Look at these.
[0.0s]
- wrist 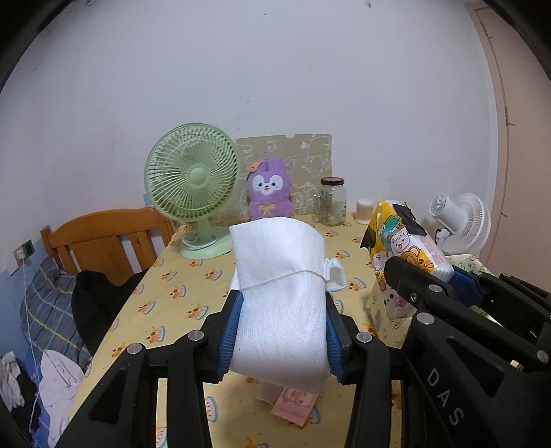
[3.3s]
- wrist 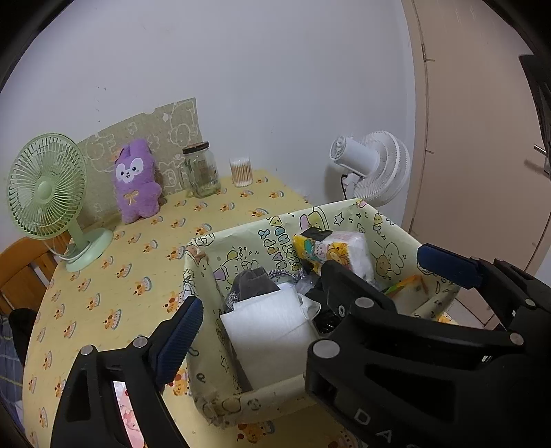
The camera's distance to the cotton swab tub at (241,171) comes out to 55 centimetres.
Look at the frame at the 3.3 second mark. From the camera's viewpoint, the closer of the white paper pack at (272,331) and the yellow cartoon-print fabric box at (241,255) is the white paper pack.
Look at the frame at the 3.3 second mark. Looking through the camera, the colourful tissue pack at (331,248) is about 17 centimetres away.
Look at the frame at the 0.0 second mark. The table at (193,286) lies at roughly 42 centimetres from the camera.
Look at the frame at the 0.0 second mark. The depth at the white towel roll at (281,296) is 10 centimetres.
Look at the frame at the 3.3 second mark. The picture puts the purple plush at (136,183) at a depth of 45 centimetres.
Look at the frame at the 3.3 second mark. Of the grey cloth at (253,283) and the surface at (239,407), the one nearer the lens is the surface at (239,407).
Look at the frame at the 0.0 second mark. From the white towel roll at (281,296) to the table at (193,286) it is 37 centimetres.
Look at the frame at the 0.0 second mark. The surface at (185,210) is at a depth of 43 centimetres.
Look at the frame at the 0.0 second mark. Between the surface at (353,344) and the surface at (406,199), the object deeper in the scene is the surface at (406,199).
